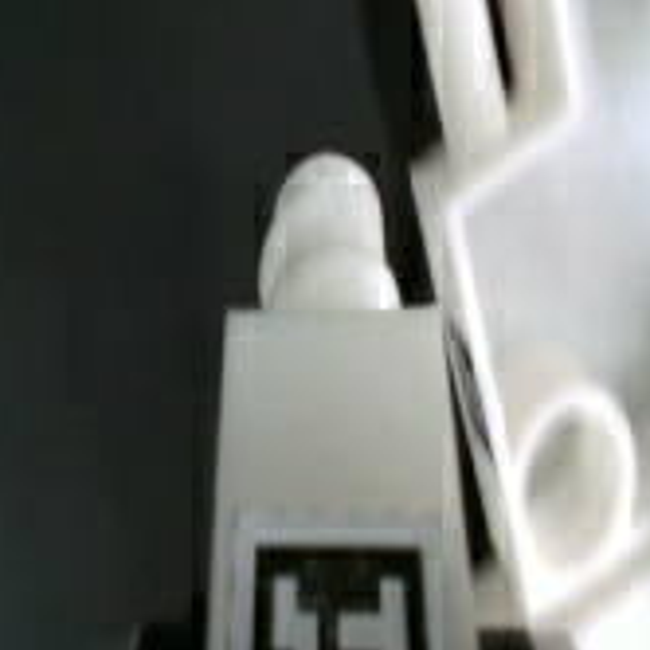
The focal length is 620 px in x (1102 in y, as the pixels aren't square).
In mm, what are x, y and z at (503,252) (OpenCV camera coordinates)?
(50, -11, 177)

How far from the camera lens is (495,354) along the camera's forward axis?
181mm

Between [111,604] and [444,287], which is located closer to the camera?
[444,287]

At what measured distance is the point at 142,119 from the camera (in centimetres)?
16.0

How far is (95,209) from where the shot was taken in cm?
16.2

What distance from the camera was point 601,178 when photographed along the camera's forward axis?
177 millimetres

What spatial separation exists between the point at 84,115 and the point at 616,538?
5.97 inches

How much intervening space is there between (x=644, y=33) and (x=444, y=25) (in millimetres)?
62

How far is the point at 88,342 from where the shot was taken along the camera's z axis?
167 millimetres

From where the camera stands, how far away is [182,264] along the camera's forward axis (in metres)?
0.167

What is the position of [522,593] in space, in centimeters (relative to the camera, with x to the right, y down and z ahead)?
(5.2, 4.0, 16.7)

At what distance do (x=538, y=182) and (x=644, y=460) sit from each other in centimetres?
5.4

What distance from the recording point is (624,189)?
7.02 inches

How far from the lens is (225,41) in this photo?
16.0 cm

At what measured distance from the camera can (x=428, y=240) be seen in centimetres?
16.4

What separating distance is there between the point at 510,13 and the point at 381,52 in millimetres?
33

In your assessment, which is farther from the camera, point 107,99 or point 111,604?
point 111,604

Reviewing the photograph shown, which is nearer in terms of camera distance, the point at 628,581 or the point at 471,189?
the point at 471,189

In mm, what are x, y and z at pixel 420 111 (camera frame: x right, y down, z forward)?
(26, -32, 168)

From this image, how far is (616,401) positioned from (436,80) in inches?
3.26
